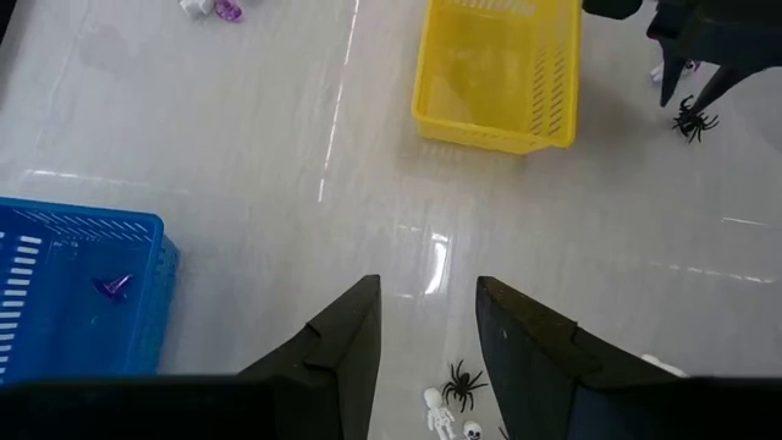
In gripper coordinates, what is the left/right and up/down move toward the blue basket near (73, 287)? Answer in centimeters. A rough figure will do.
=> 23 left, 8 down
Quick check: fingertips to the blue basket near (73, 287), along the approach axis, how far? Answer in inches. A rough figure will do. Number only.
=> 6
